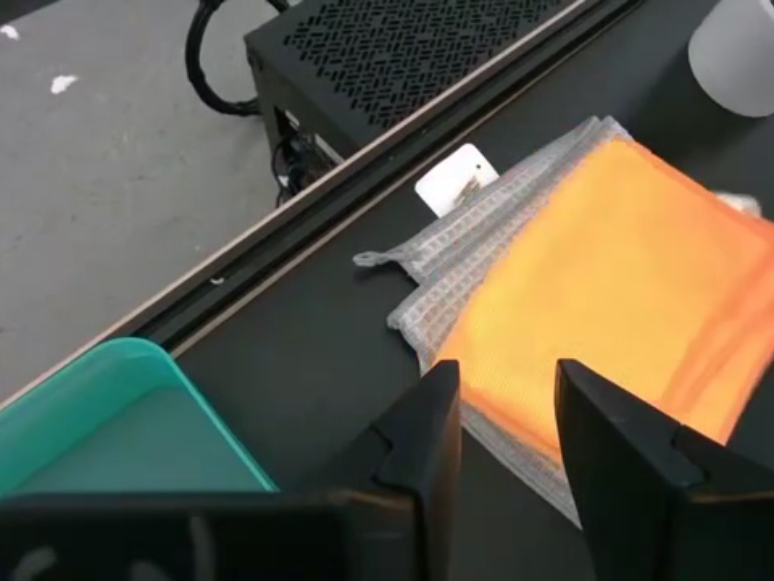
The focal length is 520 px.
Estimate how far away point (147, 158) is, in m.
1.159
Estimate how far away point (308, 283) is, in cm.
29.9
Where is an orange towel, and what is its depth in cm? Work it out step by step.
Pixel: (636, 288)
Endpoints: (513, 244), (749, 395)
Size in pixels = √((749 - 513)² + (395 - 244)²) = 280 px
Physical size ≈ 16.5 cm
Depth = focal length · physical size / size in pixels = 520 · 16.5 / 280 = 30.6 cm
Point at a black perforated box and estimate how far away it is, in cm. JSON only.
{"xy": [355, 58], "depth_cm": 67.5}
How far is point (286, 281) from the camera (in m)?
0.297
